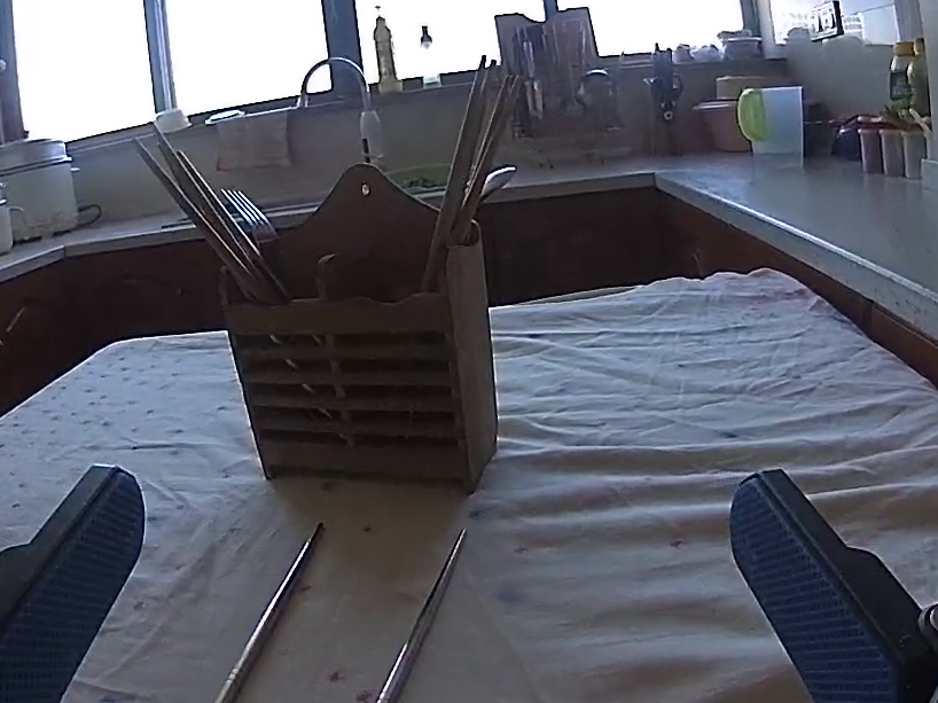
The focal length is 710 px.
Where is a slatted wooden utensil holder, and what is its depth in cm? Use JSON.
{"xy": [369, 377], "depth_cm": 39.3}
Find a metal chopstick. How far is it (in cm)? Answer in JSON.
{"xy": [274, 610], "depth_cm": 29.0}
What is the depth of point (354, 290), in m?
0.411
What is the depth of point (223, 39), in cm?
224.1
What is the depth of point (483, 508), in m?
0.368
